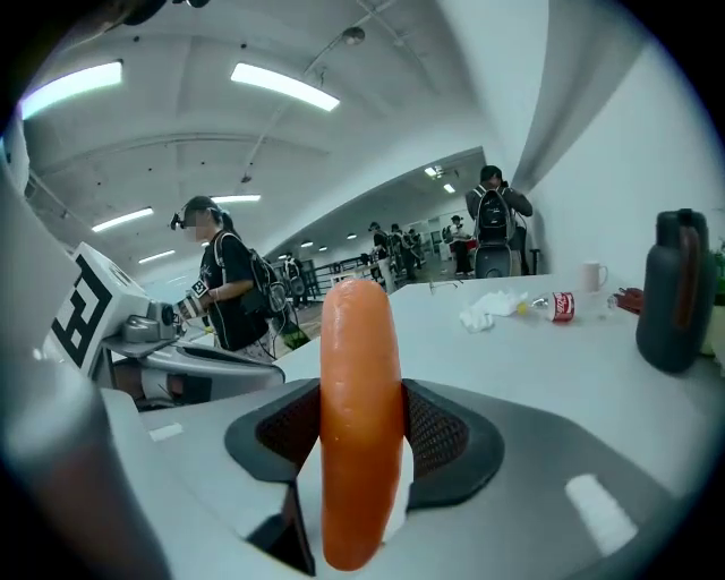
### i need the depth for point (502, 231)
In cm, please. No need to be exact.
104 centimetres

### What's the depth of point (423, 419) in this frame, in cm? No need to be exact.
7 centimetres

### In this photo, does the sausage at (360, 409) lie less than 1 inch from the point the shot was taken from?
No

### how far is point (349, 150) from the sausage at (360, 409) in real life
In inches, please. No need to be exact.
129 inches

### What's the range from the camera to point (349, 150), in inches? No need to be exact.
92 inches

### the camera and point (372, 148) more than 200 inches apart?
No

